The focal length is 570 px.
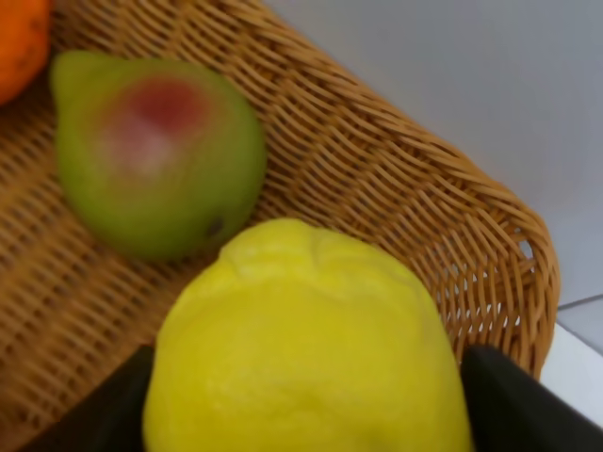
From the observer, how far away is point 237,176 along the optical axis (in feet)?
0.618

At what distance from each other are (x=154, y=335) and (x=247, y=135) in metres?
0.084

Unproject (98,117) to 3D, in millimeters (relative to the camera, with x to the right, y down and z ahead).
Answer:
(-62, -34, 176)

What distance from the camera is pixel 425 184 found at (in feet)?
0.778

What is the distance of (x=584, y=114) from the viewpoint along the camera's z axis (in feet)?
0.690

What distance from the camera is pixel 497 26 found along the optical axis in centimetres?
19.9

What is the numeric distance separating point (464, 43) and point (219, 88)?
0.091m

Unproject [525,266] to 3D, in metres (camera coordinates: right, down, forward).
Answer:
(0.091, 0.015, 0.231)

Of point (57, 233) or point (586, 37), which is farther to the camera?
point (57, 233)

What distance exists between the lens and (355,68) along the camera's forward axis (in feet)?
0.771

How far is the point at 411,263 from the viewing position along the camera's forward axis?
0.258 meters

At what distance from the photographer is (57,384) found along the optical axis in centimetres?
9.8

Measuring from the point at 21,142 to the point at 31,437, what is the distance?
16.6 cm

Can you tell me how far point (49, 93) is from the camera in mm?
236

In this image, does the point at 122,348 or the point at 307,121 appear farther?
the point at 307,121

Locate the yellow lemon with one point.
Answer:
(311, 349)

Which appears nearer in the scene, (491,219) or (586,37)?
(586,37)
